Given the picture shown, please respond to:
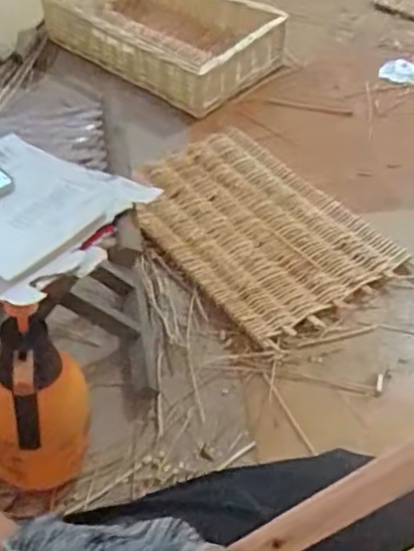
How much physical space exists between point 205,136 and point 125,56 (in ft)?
0.91

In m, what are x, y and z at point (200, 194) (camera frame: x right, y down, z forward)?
(-0.014, -0.152, 1.200)

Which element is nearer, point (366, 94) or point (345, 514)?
point (345, 514)

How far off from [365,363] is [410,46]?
919 millimetres

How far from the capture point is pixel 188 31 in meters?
1.55

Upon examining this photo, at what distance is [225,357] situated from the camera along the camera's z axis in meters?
0.94

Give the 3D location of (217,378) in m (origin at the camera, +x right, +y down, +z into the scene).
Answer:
(0.015, 0.157, 0.921)

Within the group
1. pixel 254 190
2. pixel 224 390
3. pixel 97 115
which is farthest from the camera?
pixel 254 190

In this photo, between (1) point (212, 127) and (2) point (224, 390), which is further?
(1) point (212, 127)

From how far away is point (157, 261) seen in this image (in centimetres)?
106.4

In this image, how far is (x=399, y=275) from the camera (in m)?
1.04

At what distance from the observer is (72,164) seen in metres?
0.79

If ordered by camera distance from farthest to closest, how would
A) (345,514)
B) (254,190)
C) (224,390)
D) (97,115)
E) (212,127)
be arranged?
(212,127) > (254,190) > (224,390) > (97,115) > (345,514)

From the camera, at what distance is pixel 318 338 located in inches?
37.90

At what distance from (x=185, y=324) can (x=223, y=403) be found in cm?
14.9

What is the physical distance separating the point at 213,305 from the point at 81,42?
0.79m

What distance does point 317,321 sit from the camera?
0.98m

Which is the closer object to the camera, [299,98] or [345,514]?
[345,514]

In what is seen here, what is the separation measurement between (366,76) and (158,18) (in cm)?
53.5

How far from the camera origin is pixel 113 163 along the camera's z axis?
2.578 feet

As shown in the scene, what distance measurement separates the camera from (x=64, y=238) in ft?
2.27

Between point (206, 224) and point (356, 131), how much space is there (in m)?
0.43

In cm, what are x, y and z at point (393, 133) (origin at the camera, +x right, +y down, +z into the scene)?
(38.2, -28.7, 131.3)
